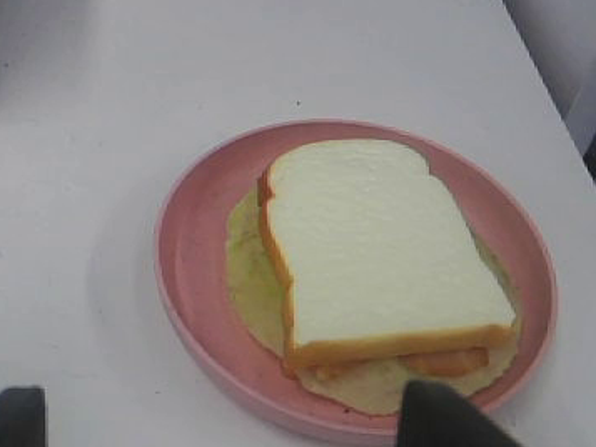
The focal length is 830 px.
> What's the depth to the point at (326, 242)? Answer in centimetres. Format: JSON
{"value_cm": 41.2}
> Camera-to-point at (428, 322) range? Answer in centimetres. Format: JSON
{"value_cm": 38.3}
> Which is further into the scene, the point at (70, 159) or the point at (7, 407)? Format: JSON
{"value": "point at (70, 159)"}
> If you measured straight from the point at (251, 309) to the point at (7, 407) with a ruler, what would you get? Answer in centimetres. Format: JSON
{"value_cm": 31.5}
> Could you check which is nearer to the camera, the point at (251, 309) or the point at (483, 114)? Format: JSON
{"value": "point at (251, 309)"}
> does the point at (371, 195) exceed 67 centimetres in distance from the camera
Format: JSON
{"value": false}
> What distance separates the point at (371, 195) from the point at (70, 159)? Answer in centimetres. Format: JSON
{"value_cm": 19.0}
